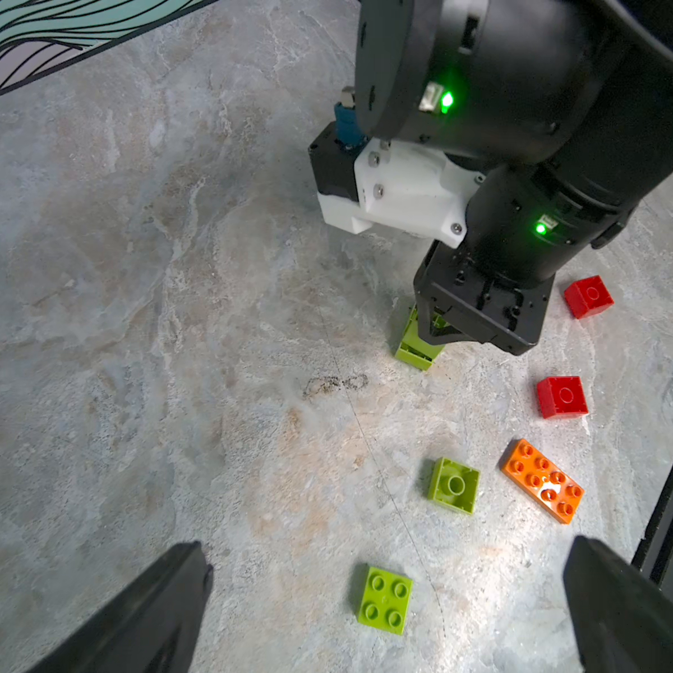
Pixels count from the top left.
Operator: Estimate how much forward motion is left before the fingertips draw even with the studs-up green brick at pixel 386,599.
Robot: 9.9 cm
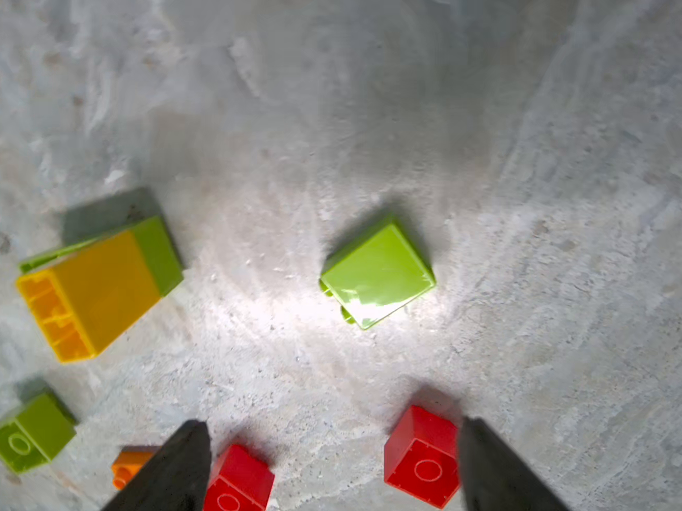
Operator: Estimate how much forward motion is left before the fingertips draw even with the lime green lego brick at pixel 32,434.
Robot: 6.5 cm
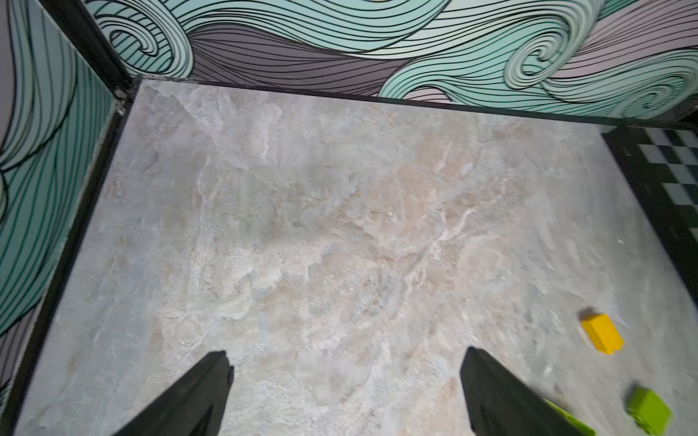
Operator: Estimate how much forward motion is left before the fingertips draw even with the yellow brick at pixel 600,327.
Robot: 17.6 cm
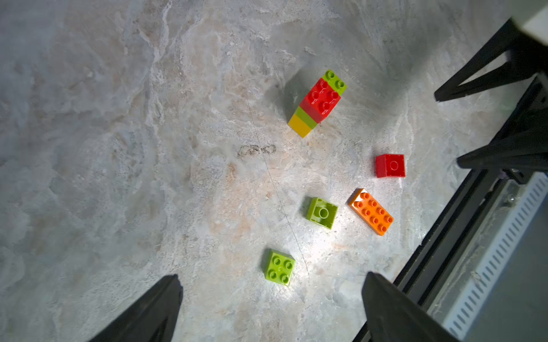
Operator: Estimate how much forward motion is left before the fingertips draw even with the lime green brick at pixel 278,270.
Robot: 10.7 cm
